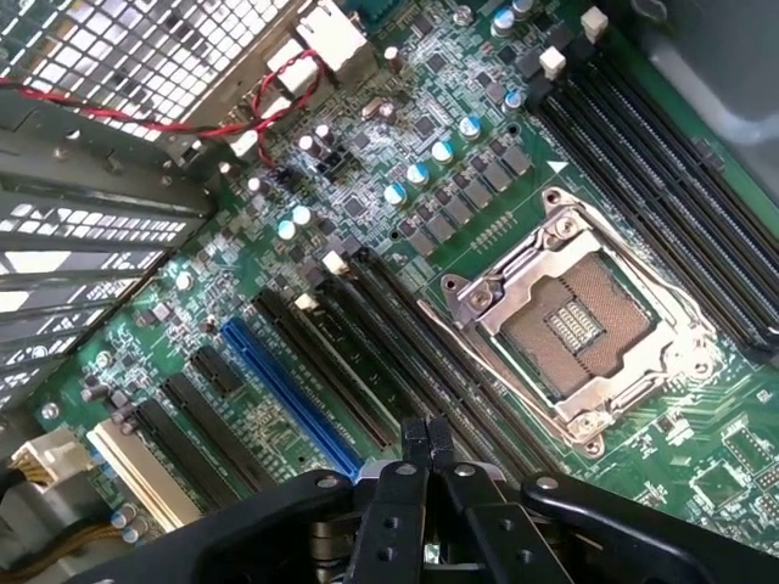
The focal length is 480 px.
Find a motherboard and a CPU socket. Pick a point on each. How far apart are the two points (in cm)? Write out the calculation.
Motherboard: pixel (487, 170), depth ~ 19.6 cm
CPU socket: pixel (582, 319), depth ~ 20.0 cm
Difference across the image ~ 7.3 cm
Depth difference = 20.0 - 19.6 = 0.4 cm
Straight-line distance = sqrt(difference across the image**2 + depth difference**2) = sqrt(7.3**2 + 0.4**2) = 7.3 cm
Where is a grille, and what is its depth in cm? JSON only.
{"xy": [146, 49], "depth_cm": 14.2}
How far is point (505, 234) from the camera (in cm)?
20.3
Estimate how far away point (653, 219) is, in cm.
19.4
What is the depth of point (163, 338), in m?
0.228
